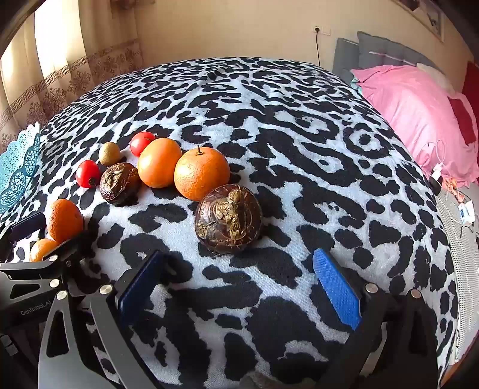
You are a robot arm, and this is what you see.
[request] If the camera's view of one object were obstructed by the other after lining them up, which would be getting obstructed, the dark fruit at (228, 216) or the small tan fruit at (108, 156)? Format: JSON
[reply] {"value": "the small tan fruit"}
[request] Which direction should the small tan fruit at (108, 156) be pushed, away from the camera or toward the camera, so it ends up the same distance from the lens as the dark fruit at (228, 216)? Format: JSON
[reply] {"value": "toward the camera"}
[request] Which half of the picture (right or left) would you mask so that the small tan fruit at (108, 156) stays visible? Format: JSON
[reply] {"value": "right"}
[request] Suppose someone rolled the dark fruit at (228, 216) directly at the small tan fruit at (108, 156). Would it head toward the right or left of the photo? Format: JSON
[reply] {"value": "left"}
